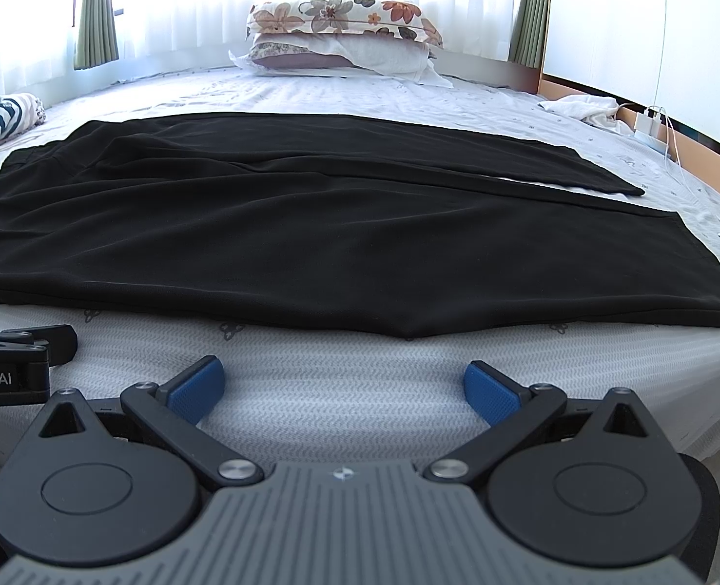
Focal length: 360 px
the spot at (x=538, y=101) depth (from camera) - 118.6 cm.
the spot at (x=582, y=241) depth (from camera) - 25.9 cm.
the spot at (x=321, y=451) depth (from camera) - 12.2 cm.
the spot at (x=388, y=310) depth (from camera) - 17.2 cm.
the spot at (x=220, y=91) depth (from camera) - 78.1 cm.
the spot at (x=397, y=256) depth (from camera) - 21.1 cm.
